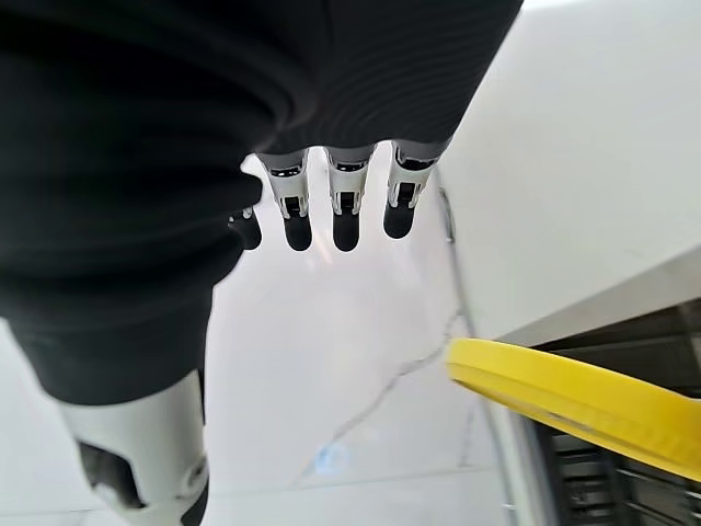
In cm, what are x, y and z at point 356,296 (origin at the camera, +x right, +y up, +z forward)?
(4.1, -3.0, 61.4)

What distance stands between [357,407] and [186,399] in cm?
55.0

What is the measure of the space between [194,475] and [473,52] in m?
0.10

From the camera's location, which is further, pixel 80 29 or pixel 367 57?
pixel 367 57

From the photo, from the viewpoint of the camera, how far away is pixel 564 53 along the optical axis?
1.065 feet

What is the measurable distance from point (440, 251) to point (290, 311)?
0.942ft

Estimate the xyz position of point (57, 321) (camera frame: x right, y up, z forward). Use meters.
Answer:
(-0.039, -0.006, 0.049)

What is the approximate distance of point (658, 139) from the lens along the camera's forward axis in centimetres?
21.8

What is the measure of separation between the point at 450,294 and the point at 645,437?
41.9cm

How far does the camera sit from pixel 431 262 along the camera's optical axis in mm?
599

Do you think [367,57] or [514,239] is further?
[514,239]

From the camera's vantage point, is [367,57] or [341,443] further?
[341,443]

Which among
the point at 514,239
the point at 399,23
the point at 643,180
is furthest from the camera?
the point at 514,239

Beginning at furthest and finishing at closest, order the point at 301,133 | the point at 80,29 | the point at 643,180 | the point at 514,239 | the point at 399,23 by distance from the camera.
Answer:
the point at 514,239
the point at 643,180
the point at 301,133
the point at 399,23
the point at 80,29

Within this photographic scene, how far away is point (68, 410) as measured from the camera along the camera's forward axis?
58mm

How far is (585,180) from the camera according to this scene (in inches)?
12.24

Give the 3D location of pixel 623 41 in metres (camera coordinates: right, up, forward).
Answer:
(0.205, 0.169, 0.240)

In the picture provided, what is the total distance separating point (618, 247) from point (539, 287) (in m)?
0.16

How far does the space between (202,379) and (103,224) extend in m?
0.04

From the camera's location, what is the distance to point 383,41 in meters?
0.06

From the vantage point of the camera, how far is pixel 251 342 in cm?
63.4

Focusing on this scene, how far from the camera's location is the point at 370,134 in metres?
0.09

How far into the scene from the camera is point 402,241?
617mm
